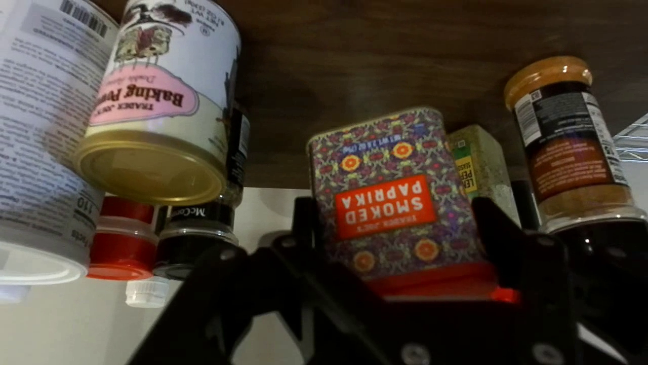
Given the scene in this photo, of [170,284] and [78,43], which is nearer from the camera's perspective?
[78,43]

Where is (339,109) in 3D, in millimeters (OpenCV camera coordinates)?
(11, -60, 300)

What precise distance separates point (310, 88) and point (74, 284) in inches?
17.36

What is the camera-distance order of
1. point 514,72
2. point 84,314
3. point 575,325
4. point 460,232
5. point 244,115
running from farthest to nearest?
point 84,314 > point 244,115 > point 514,72 > point 460,232 > point 575,325

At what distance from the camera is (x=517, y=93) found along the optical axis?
0.846 feet

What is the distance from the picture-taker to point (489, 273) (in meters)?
0.12

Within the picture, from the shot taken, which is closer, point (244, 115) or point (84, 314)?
point (244, 115)

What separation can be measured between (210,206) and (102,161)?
85 millimetres

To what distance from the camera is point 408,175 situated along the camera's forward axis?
0.14 m

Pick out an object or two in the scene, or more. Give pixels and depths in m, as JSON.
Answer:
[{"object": "baking powder can", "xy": [163, 102], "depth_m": 0.168}, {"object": "lid", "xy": [439, 280], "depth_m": 0.124}, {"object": "brown-lidded spice jar", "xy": [564, 133], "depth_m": 0.226}]

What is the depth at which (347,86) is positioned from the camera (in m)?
0.27

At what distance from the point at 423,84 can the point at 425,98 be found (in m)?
0.02

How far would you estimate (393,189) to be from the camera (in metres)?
0.14

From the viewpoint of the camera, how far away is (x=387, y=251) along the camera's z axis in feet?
0.43

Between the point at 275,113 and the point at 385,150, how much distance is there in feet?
0.56

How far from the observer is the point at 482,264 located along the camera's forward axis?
0.410ft

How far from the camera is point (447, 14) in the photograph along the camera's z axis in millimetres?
217

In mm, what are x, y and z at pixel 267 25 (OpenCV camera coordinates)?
(-35, -95, 223)
